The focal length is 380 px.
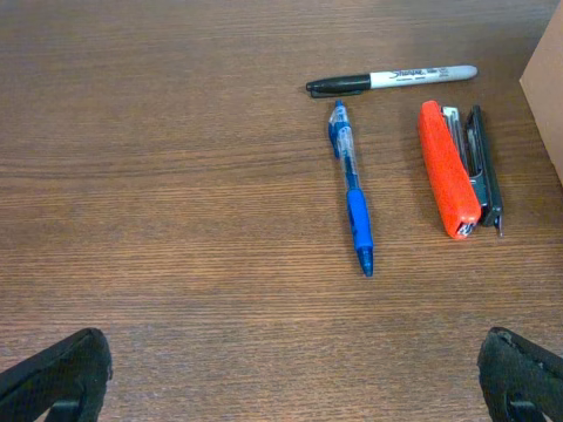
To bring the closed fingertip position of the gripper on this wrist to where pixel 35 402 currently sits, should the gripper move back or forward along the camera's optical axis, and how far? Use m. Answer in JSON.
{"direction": "back", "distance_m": 0.023}

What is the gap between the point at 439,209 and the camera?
229 mm

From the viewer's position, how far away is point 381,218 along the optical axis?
23.7 centimetres

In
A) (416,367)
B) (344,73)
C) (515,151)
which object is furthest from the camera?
(344,73)

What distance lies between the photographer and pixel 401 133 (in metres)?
0.276

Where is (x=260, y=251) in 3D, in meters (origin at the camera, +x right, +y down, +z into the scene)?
(-0.012, 0.025, 0.233)

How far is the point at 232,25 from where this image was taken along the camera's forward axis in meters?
0.378

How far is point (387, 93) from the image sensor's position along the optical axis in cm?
30.1

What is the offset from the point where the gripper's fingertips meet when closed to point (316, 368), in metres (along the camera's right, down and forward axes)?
(0.014, 0.046, 0.096)

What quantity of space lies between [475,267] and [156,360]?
0.183 metres

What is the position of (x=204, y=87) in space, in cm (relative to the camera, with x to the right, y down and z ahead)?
(-6.5, -10.5, 32.7)

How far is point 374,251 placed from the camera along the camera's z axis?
0.225 m

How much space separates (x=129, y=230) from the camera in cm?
25.1

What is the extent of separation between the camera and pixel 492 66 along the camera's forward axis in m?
0.308

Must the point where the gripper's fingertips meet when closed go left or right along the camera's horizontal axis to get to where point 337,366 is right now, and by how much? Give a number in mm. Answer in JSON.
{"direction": "right", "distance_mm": 25}

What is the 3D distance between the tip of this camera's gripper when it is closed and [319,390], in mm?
107

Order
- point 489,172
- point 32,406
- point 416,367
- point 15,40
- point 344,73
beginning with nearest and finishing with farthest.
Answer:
1. point 32,406
2. point 416,367
3. point 489,172
4. point 344,73
5. point 15,40

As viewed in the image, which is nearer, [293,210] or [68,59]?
[293,210]

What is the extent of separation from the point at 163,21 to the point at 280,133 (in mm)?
210

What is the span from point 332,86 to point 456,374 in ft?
0.713

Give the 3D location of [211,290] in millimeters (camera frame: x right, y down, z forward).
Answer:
(-40, 46, 222)

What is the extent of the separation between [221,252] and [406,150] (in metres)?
0.146

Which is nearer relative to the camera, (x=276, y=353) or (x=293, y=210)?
(x=276, y=353)

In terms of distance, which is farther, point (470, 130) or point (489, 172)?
point (470, 130)

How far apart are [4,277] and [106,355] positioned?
0.627ft

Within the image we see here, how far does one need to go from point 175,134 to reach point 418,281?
206 mm

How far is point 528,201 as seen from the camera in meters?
0.233
